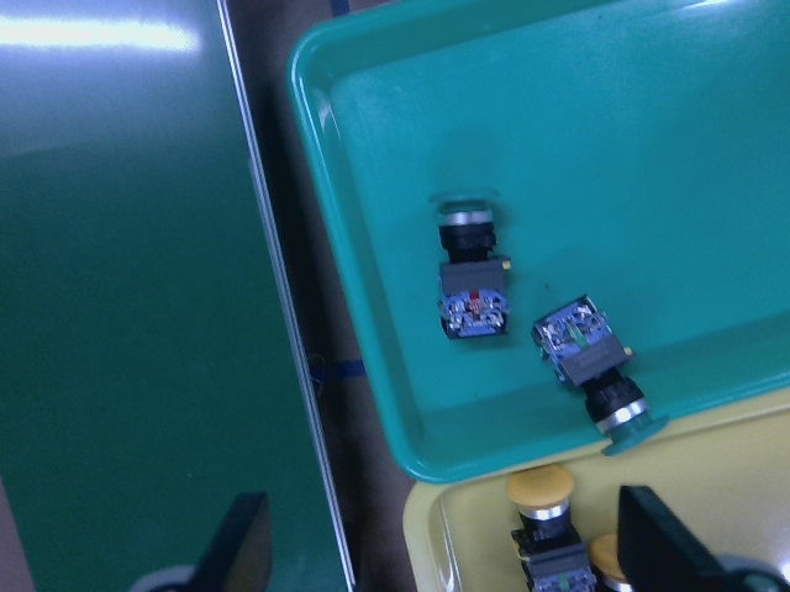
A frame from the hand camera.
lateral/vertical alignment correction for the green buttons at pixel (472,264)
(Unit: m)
right 0.027 m / up 0.058 m
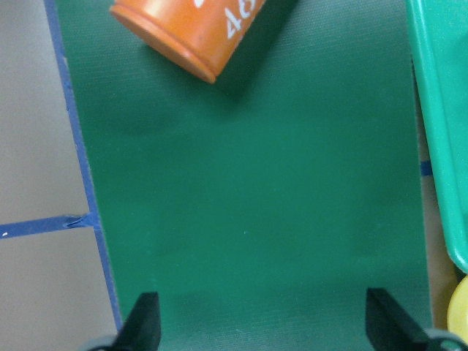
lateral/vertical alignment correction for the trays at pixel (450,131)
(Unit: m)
right 0.121 m / up 0.079 m
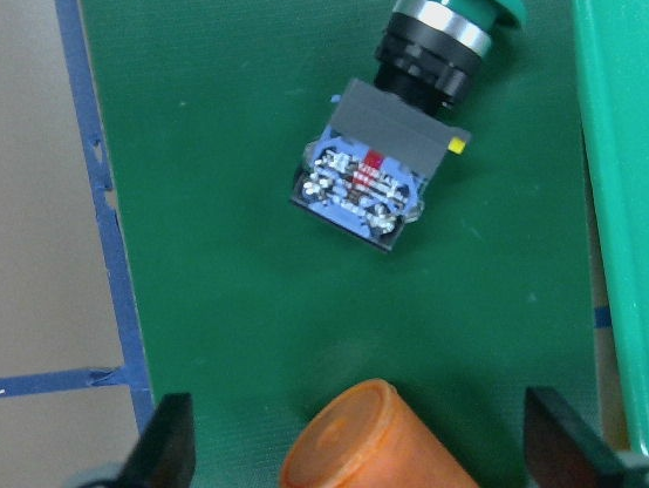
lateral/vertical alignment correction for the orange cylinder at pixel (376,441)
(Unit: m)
right 0.005 m / down 0.007 m
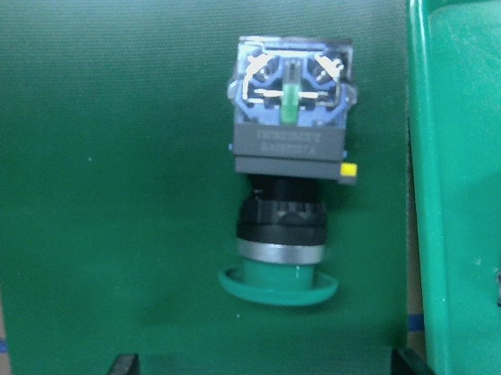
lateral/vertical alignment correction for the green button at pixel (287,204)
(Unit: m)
right 0.005 m / up 0.063 m
